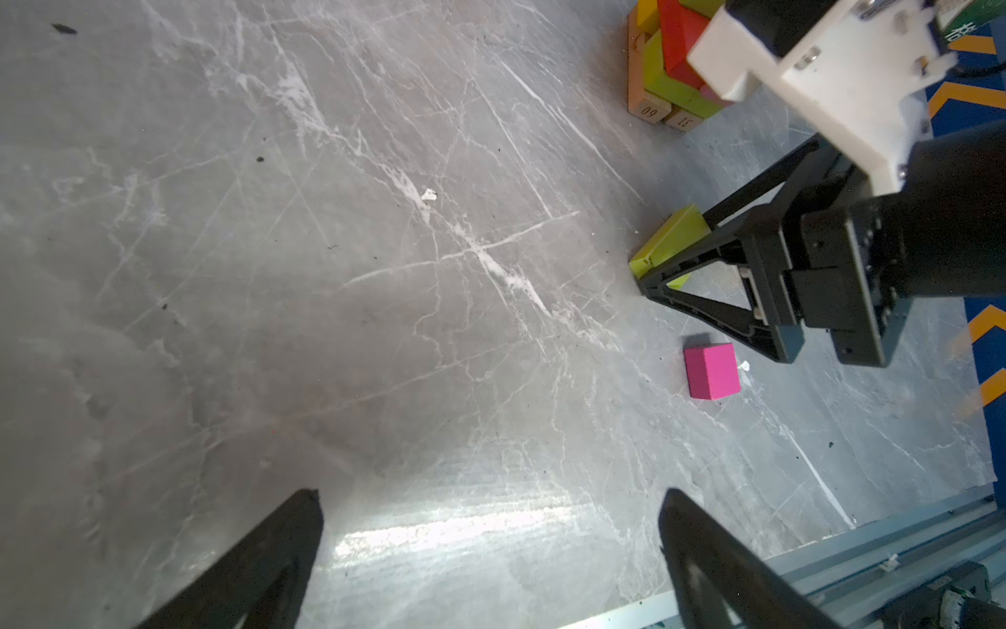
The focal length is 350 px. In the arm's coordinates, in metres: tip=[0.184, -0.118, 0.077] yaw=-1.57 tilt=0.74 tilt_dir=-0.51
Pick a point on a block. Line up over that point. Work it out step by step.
Block: at (669, 236)
Going straight down, the gripper lands at: (422, 454)
Gap right in the picture: about 0.147 m
Gap up in the picture: about 0.111 m
Picture right, in the arm's axes = (cos(yaw), sin(yaw)) = (cos(-1.57), sin(-1.57)) = (0.001, -1.000)
Picture up, in the arm's axes = (-sin(yaw), cos(yaw)) = (1.000, 0.001)
Move = gap right * picture right + gap up * picture up = 0.147 * (0.001, -1.000) + 0.111 * (1.000, 0.001) = (0.111, -0.147) m
Goal = tip + move = (0.184, -0.118) + (0.111, -0.147) = (0.295, -0.265) m
Distance to move = sqrt(0.111^2 + (-0.147)^2) = 0.184 m
Lined up before the move (within 0.02 m)? 0.184 >= 0.02, so no
